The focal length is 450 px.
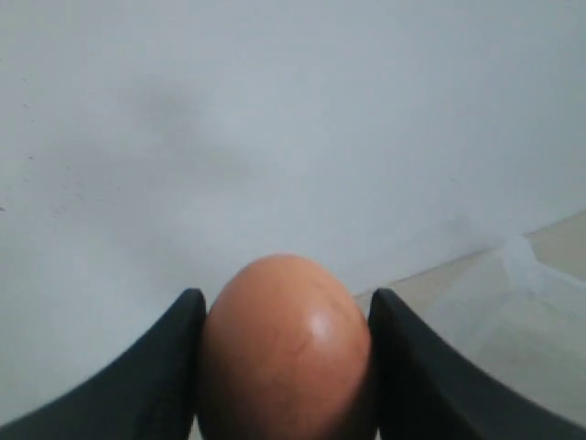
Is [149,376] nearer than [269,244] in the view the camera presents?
Yes

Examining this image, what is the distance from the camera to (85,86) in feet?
1.468

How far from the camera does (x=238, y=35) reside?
1.357 feet

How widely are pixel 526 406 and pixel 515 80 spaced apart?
1.402 ft

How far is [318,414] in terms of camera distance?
0.287 ft

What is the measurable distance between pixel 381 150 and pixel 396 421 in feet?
1.286

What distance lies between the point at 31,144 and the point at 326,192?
32.0 cm

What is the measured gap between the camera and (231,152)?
1.567 feet

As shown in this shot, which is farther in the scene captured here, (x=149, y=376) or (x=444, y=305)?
(x=444, y=305)

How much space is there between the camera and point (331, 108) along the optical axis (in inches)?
17.61

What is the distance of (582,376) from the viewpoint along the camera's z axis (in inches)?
14.53

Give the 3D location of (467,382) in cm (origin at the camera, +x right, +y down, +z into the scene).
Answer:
(2.9, 3.1, 7.6)

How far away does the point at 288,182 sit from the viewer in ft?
1.623

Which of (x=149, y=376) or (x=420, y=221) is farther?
(x=420, y=221)

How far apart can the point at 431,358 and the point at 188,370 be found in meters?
0.051

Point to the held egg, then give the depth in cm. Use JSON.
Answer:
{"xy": [285, 358], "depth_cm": 9.0}

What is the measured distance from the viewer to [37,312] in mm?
618

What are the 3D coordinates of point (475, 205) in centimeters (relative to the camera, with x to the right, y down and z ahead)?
(20.3, 0.6, 50.1)
